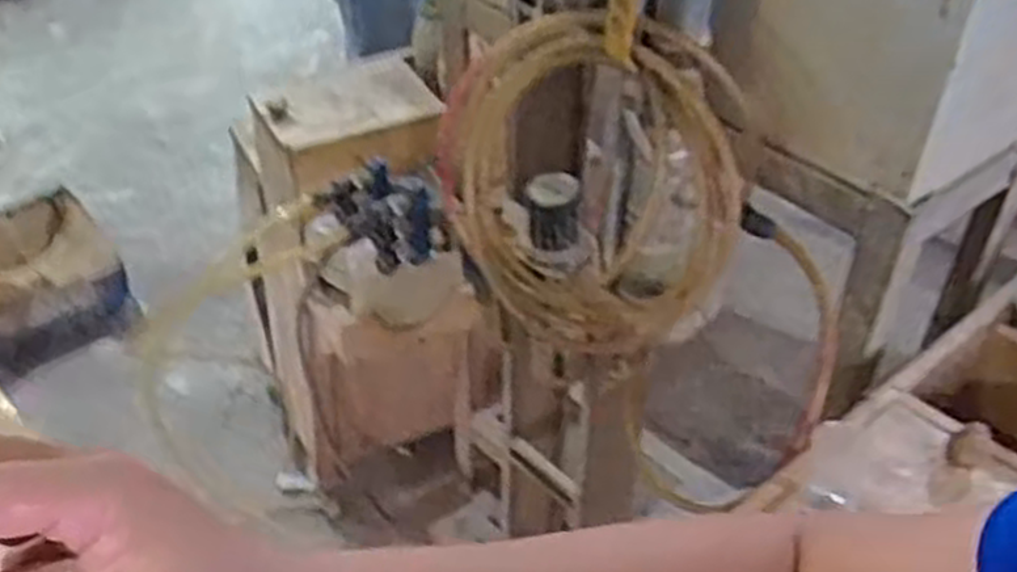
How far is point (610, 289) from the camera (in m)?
0.875
